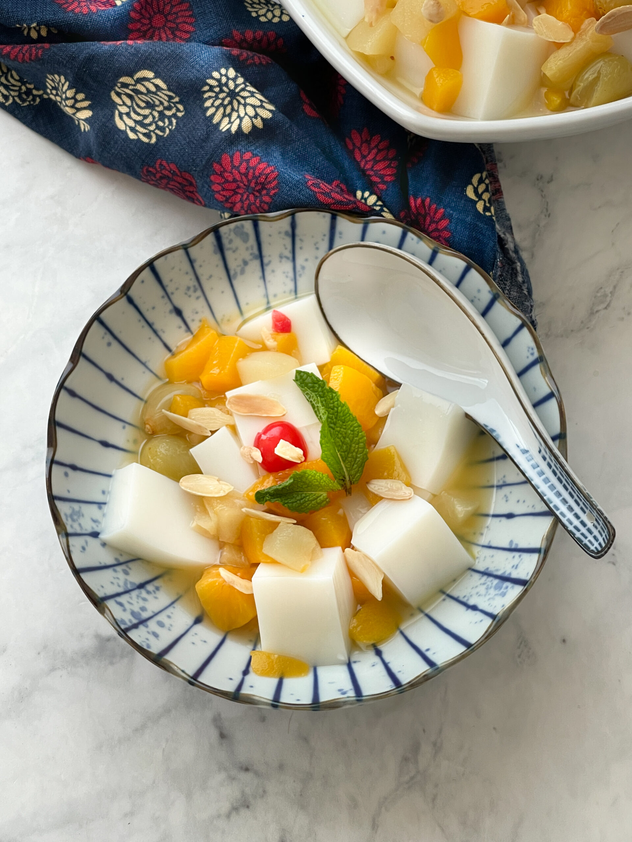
(1) How far away does the mint sprig at (335, 430) sit from the point where this was shot, in centimetres? Reply in plain English.
Solution: It's 29.7cm away.
(2) please estimate depth for the cube of white jelly at (154, 520)
Answer in centimetres. Reply in plain English.
Solution: Roughly 30.4cm.
(3) Is the separation between the blue striped ceramic bowl at (115, 438) and the camera under 75cm?
Solution: yes
(4) farther from camera: the spot at (77, 202) or the spot at (108, 599)? Reply in plain English.
Solution: The spot at (77, 202) is the more distant one.
(5) Taking depth into account, what's the distance between the cube of white jelly at (154, 520) and the mint sprig at (335, 430), in centimetres? Reply in plain English.
Solution: They're about 6.7cm apart.
(6) How much distance lies between the white ceramic spoon at (450, 366) and the spot at (527, 671), point to point, in centimetres? Reply in plain English.
Solution: I get 11.1cm.
